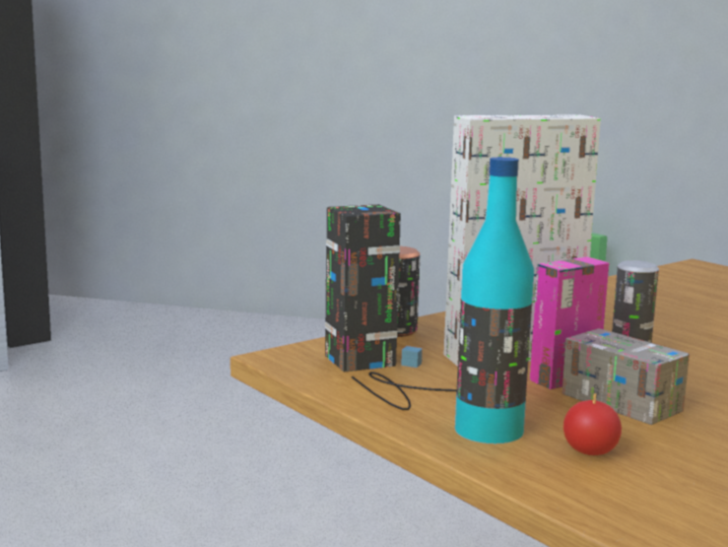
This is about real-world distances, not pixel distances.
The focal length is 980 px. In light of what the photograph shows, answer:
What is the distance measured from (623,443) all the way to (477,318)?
21.4 centimetres

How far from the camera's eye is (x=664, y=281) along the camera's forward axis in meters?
1.78

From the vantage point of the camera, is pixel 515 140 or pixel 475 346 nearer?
pixel 475 346

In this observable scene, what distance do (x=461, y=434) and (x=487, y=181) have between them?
341 mm

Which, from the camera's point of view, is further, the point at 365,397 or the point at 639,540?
the point at 365,397

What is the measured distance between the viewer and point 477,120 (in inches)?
47.97

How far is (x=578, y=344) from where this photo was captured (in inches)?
46.21

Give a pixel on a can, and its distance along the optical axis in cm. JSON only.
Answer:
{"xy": [635, 300], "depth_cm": 129.0}

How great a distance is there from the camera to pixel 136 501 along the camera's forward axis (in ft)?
8.27

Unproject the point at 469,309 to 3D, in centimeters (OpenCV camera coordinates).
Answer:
(11.1, 3.8, 103.4)

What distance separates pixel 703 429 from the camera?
3.630ft

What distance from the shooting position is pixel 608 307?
159.9cm

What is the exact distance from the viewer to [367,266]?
1.24m

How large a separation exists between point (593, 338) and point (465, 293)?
23.3cm

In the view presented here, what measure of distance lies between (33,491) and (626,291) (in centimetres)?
183.3

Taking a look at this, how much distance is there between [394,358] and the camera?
50.65 inches

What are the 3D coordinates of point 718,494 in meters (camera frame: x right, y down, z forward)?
(0.342, 0.213, 0.949)

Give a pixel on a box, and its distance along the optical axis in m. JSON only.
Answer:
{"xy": [362, 286], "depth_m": 1.244}

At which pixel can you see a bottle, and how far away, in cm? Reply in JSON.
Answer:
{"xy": [496, 319], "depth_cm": 102.0}
